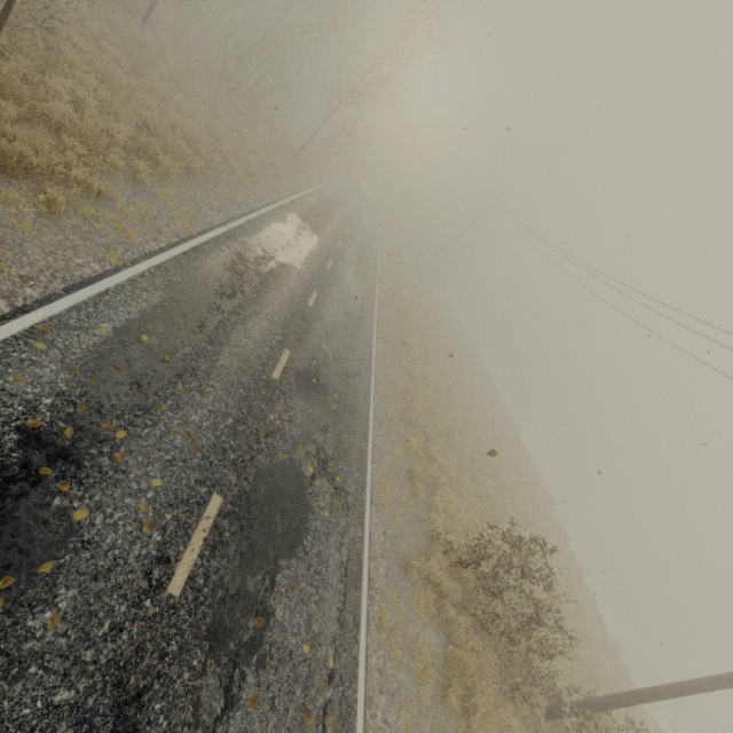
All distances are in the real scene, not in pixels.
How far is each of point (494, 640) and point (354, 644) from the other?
6079mm

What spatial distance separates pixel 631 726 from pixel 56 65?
872 inches

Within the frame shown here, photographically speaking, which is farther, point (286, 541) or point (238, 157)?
point (238, 157)

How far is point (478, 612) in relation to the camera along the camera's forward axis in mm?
9734

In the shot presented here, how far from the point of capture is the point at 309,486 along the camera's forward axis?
7.64 metres

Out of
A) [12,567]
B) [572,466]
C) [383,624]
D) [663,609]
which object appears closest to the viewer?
[12,567]

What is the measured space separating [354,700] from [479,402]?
22.8m

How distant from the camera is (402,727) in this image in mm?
6270

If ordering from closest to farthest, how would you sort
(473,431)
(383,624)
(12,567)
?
1. (12,567)
2. (383,624)
3. (473,431)

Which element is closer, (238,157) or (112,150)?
(112,150)

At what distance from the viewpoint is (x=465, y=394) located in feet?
79.4

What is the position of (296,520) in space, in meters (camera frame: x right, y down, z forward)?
(-1.31, 2.86, 6.79)

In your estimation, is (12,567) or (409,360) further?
(409,360)

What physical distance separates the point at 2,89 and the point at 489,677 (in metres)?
17.1

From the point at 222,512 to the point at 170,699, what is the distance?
2.19 meters

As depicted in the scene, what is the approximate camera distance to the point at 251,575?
5.47 metres

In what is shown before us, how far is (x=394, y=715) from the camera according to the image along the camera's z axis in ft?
20.8

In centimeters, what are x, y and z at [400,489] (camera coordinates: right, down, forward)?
(101, 367, 1092)

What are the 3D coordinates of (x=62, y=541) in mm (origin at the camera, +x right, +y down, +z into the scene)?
(-3322, 1908, 4004)

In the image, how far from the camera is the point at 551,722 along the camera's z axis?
942cm

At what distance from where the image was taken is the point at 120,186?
29.7 ft

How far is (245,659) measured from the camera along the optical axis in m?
4.75
